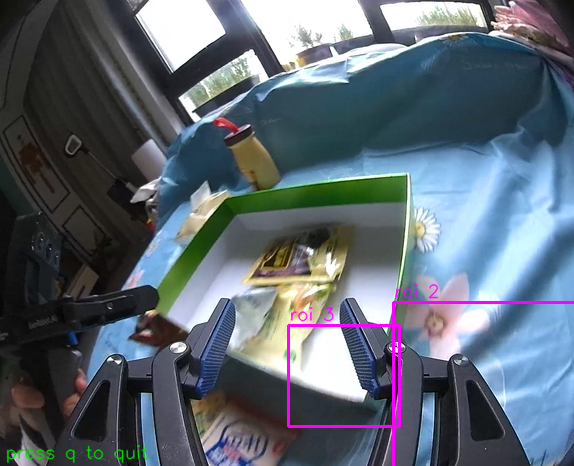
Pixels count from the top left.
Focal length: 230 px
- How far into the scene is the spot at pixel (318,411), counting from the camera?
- That's 14.4 centimetres.
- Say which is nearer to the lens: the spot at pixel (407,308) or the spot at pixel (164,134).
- The spot at pixel (407,308) is nearer.
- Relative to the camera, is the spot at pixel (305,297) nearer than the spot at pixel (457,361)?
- Nope.
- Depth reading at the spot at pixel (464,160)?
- About 26.4 centimetres.
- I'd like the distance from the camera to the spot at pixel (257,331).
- Approximately 21.4 centimetres.
